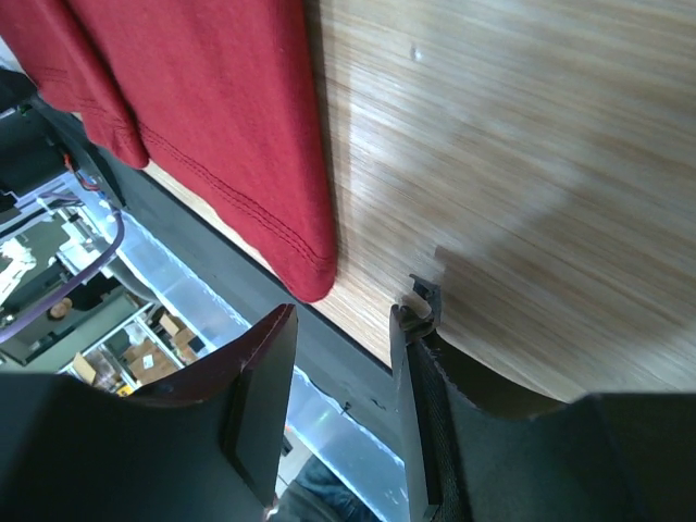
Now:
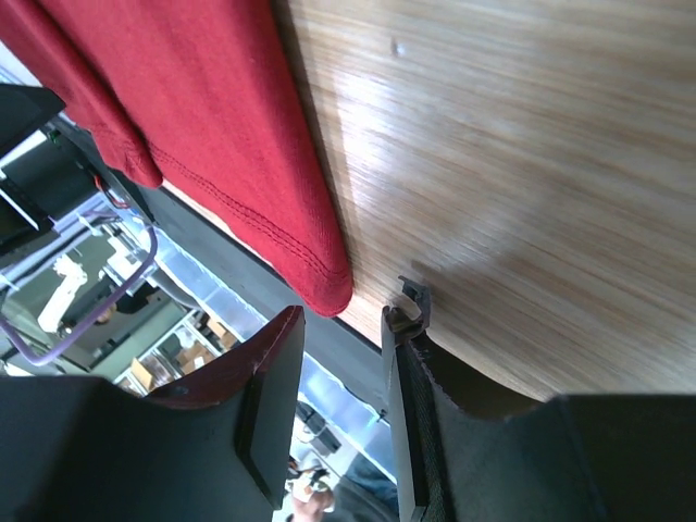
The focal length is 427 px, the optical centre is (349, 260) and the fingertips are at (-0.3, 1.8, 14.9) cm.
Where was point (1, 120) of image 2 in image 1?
out of view
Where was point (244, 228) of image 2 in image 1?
[232, 213]
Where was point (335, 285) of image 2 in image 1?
[322, 271]
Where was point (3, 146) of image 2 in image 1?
out of view
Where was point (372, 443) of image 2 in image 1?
[330, 442]
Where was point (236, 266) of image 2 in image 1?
[210, 255]
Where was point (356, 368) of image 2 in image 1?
[325, 359]
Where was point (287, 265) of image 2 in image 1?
[274, 251]
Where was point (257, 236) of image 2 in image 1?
[245, 221]
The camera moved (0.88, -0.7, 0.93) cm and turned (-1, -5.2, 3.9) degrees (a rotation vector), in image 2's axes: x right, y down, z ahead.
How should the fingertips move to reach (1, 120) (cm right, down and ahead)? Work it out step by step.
Match in image 1: out of view, so can't triangulate
Depth ≈ 22.1 cm
Right of the camera ≈ -18.2 cm
Down from the camera ≈ -7.4 cm
Offset = (right, down, depth) − fingertips = (-18.2, -7.4, 22.1) − (-0.3, 1.8, 14.9) = (-17.9, -9.2, 7.2) cm
Between the fingers? no
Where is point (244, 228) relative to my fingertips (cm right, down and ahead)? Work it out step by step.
Match in image 1: (232, 213)
Lens distortion: small
Without the rotation = (232, 213) rotated by (1, 5.2, -3.9) degrees = (269, 213)
Disparity in x = 269 − 244 = 25 px
Pixels from centre = 269 − 349 = -80 px
Depth = (focal length × move right − pixels from centre × move ahead) ÷ disparity = (427 × 0.88 − (-80) × 0.93) ÷ 25 = (375.76 − (-74.4)) ÷ 25 = 450.16 ÷ 25 = 18.0 cm
Right of the camera = (x − centre x) × depth ÷ focal length = (244 − 349) × 18.0 ÷ 427 = -4.4 cm
Down from the camera = (y − centre y) × depth ÷ focal length = (228 − 260) × 18.0 ÷ 427 = -1.3 cm
Offset = (right, down, depth) − fingertips = (-4.4, -1.3, 18.0) − (-0.3, 1.8, 14.9) = (-4.1, -3.1, 3.1) cm
Between the fingers? no
